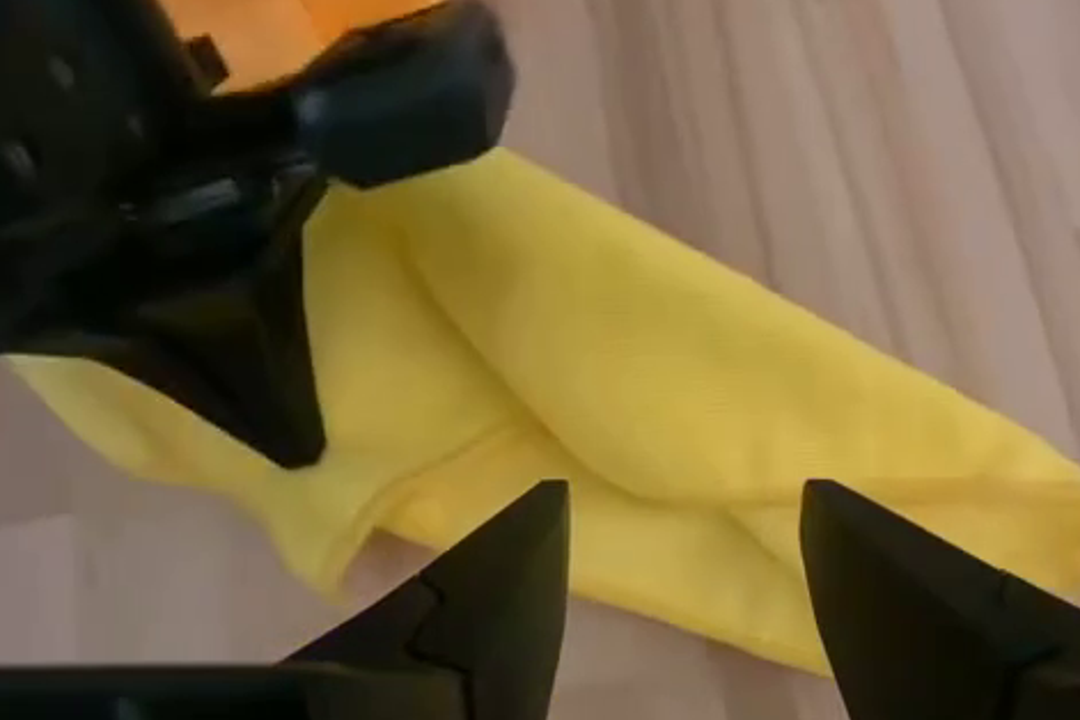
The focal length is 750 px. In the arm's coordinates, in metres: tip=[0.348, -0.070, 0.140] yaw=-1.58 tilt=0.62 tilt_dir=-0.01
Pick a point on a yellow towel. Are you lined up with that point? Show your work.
Yellow towel: at (544, 345)
Spot straight below the gripper: (661, 543)
Error right in the picture ≈ -0.035 m
Error up in the picture ≈ 0.054 m
Picture right, in the arm's axes = (cos(yaw), sin(yaw)) = (cos(-1.58), sin(-1.58)) = (-0.009, -1.000)
Picture up, in the arm's axes = (-sin(yaw), cos(yaw)) = (1.000, -0.009)
Move = error right · picture right + error up · picture up = -0.035 · (-0.009, -1.000) + 0.054 · (1.000, -0.009) = (0.054, 0.035) m
New position = tip + move = (0.348, -0.070) + (0.054, 0.035) = (0.402, -0.035) m
Length of the move = √(0.054² + 0.035²) = 0.064 m
Lined up (within 0.02 m)? 0.064 ≥ 0.02, so no
